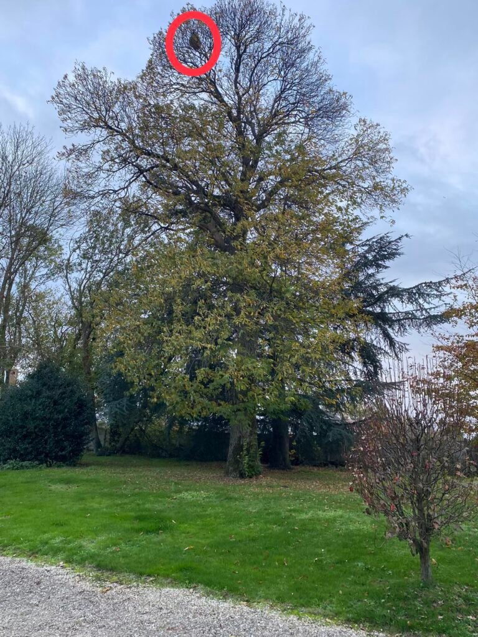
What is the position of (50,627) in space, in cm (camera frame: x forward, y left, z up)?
(461, 160, -263)

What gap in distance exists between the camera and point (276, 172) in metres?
13.4

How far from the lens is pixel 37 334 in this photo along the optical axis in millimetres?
22062

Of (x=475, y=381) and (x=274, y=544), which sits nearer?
(x=274, y=544)

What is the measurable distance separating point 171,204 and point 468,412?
33.1 feet

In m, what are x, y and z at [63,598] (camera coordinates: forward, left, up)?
(5.29, 1.71, -2.73)

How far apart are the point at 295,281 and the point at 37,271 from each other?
14266 millimetres

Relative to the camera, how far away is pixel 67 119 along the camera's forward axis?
14172 millimetres

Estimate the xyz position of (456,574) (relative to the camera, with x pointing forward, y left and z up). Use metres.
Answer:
(5.71, -2.29, -2.70)

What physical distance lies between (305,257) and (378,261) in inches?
302

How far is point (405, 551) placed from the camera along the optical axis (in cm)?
652

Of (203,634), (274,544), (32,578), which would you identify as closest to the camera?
(203,634)

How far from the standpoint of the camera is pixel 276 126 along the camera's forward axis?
49.9 feet

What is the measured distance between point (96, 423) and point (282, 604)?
18.5 metres

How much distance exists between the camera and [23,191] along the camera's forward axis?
2025cm

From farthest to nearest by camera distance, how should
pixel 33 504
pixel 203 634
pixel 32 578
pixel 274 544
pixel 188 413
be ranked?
pixel 188 413, pixel 33 504, pixel 274 544, pixel 32 578, pixel 203 634

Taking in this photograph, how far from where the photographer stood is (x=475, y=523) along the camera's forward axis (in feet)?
25.8

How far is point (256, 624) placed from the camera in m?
4.61

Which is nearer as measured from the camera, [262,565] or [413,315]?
[262,565]

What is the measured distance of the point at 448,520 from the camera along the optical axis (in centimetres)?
496

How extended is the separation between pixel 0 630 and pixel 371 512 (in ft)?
11.4

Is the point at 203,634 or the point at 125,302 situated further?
the point at 125,302

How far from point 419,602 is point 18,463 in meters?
13.7
